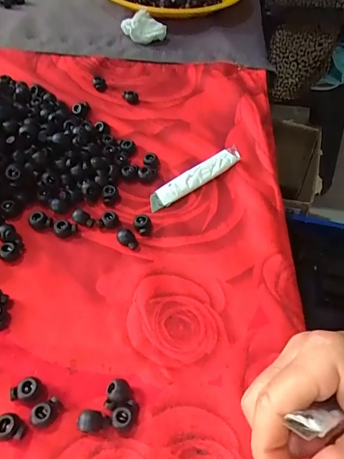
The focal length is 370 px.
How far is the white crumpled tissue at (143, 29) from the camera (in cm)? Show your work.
Edges: (129, 18), (161, 41)
Real size: about 5.5 cm
Apparent size = sqrt((161 - 129)^2 + (41 - 18)^2) = 39 px
Distance from the camera = focal length * real size / apparent size = 370 * 5.5 / 39 = 52.2 cm
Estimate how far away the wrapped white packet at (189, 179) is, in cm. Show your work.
Edges: (150, 205), (238, 152)
Real size: about 10.1 cm
Apparent size = sqrt((238 - 150)^2 + (205 - 152)^2) = 103 px
Distance from the camera = focal length * real size / apparent size = 370 * 10.1 / 103 = 36.3 cm
